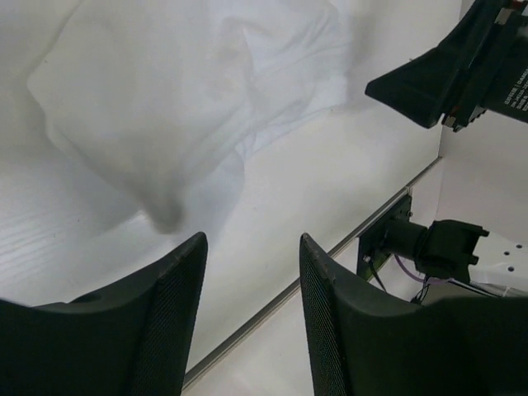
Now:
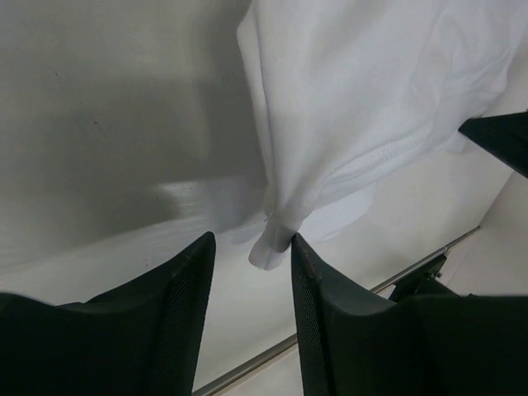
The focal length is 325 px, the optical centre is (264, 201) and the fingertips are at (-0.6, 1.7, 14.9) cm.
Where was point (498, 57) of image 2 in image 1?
[317, 22]
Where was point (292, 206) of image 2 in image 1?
[150, 207]
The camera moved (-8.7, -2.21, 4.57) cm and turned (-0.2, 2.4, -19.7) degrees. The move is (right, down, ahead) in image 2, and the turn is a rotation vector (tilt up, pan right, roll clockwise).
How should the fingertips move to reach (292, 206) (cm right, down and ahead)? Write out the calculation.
Same point in image 1: (150, 207)
Lens distortion: small
With the camera's turn undone = (150, 207) rotated by (0.2, -2.4, 19.7) degrees = (140, 164)
Parallax in x = 140 - 292 = -152 px
Pixels from centre = 140 - 264 = -124 px
Depth = (focal length * move right - pixels from centre * move ahead) / parallax = (325 * (-8.7) - (-124) * 4.57) / (-152) = (-2827.5 - (-566.68)) / (-152) = -2260.82 / (-152) = 14.9 cm
Right of the camera = (x - centre x) * depth / focal length = (292 - 264) * 14.9 / 325 = 1.3 cm
Down from the camera = (y - centre y) * depth / focal length = (206 - 201) * 14.9 / 325 = 0.2 cm
Offset = (right, down, depth) - fingertips = (1.3, 0.2, 14.9) - (-0.6, 1.7, 14.9) = (1.9, -1.5, 0.0) cm
Between the fingers? maybe
